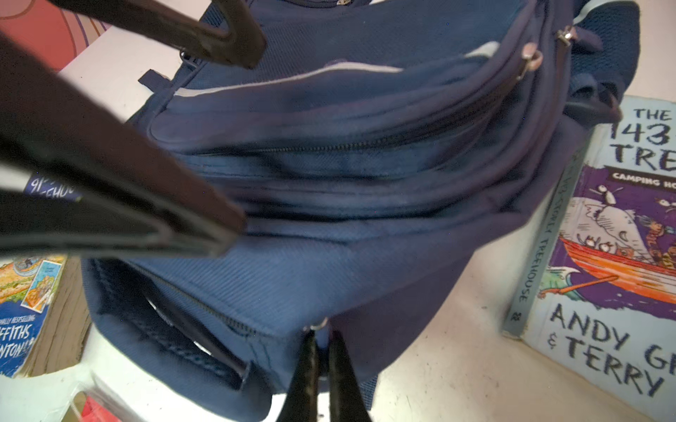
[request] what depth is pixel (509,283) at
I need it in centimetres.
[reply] 17.4
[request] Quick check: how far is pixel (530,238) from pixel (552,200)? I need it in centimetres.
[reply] 3.3
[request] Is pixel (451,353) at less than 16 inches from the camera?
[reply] Yes
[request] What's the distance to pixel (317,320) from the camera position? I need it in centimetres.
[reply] 8.1
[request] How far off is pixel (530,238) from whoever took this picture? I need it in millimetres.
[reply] 181
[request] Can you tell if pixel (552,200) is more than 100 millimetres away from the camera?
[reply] Yes
